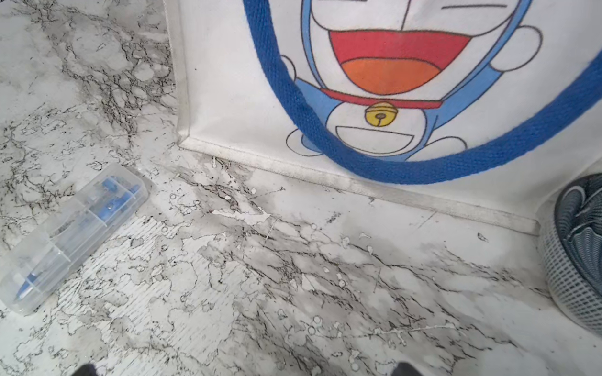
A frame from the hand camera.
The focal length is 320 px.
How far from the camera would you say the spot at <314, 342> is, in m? 0.22 m
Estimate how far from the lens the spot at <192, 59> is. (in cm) 24 cm
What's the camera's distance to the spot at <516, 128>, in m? 0.19 m
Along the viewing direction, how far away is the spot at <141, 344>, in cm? 20 cm
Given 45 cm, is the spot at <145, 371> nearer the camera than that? yes
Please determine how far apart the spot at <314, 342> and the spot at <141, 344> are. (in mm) 117 mm
